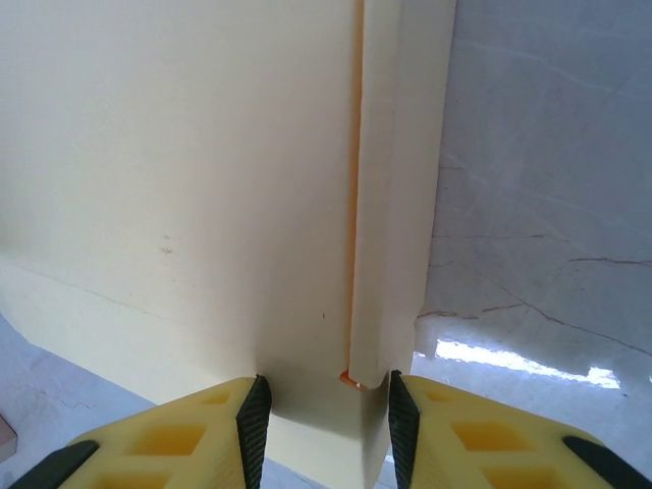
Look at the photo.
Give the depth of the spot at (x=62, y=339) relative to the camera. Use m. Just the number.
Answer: 0.145
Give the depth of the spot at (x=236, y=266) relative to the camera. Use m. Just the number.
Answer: 0.086
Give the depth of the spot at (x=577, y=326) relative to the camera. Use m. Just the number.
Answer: 0.093
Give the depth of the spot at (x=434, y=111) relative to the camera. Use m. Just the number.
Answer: 0.084
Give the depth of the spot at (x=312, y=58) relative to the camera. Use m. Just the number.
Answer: 0.064
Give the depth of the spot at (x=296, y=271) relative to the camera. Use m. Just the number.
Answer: 0.079
